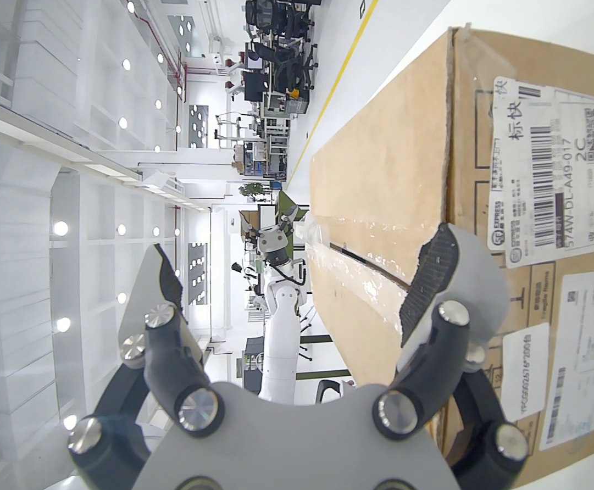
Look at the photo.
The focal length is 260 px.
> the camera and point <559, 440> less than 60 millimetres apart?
No.
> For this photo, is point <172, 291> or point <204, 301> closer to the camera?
Point <172, 291>.
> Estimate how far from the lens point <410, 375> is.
Approximately 64 millimetres.
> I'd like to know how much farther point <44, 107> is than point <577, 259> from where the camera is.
Approximately 3184 millimetres.
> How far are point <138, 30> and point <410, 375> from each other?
Approximately 7072 millimetres.
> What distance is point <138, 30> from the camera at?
Approximately 4746 millimetres.
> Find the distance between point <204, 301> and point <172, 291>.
Approximately 7110 millimetres.
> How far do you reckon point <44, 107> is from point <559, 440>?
Approximately 5134 millimetres.
